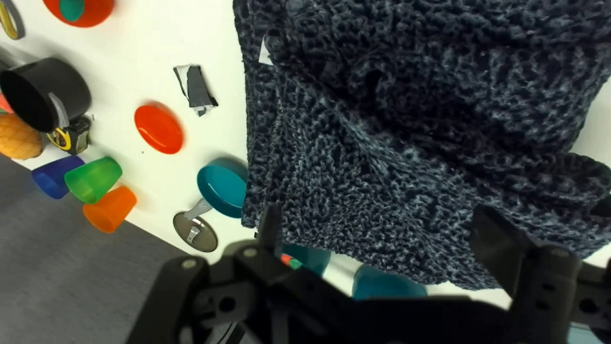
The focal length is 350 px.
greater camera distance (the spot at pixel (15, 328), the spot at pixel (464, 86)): the spot at pixel (15, 328)
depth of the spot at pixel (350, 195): 39.1 centimetres
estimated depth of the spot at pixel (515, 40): 25.2 centimetres
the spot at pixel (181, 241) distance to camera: 76.6 centimetres
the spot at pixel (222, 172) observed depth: 57.6 centimetres
